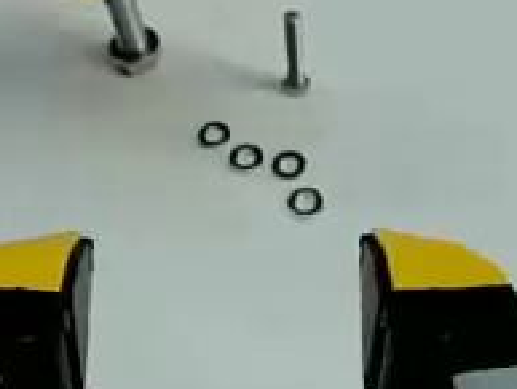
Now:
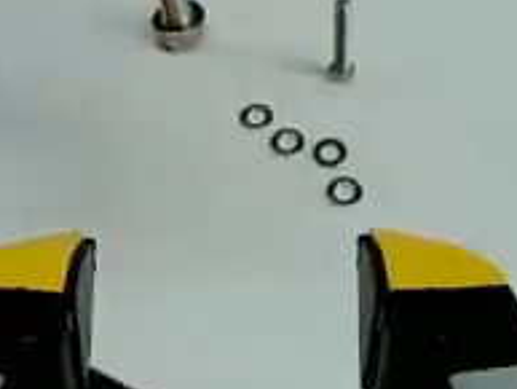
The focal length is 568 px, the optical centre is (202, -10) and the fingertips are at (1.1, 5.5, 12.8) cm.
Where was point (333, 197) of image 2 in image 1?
[294, 208]
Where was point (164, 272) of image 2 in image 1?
[142, 289]
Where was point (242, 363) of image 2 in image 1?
[218, 375]
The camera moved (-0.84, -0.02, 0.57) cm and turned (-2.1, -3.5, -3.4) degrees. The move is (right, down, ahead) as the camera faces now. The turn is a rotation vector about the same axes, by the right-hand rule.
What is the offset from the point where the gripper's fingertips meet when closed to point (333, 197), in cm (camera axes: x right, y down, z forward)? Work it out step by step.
In image 1: (294, 208)
Lens distortion: too large to triangulate
Estimated depth ~ 27.6 cm
Right of the camera ~ 6.8 cm
Down from the camera ~ 10.8 cm
From the fingertips = (right, down, depth) - fingertips = (6.8, 10.8, 27.6) - (1.1, 5.5, 12.8) = (5.7, 5.3, 14.8) cm
Between the fingers? no
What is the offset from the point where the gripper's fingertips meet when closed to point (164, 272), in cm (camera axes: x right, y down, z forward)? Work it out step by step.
In image 1: (142, 289)
Lens distortion: too large to triangulate
Estimated depth ~ 25.9 cm
Right of the camera ~ -1.9 cm
Down from the camera ~ 14.1 cm
From the fingertips = (right, down, depth) - fingertips = (-1.9, 14.1, 25.9) - (1.1, 5.5, 12.8) = (-3.0, 8.6, 13.1) cm
Between the fingers? no
